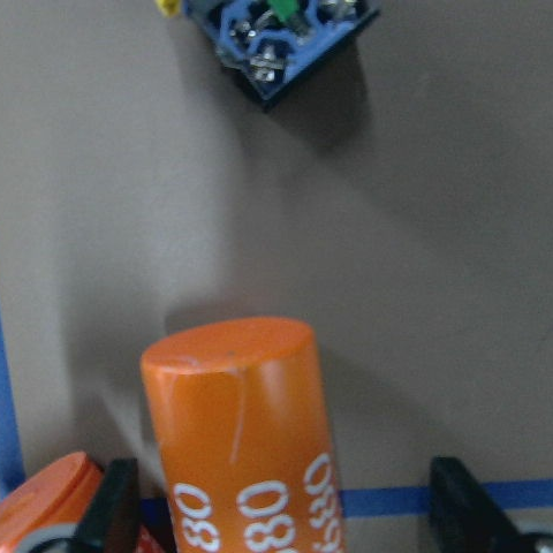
Prompt: which way does the blue terminal block @ [272, 40] move in the image to get to the orange cylinder @ [234, 386], up or down?
Response: down

Prompt: Which side of the jaws is the orange cylinder @ [234, 386] on in the picture, left or right?
Response: left

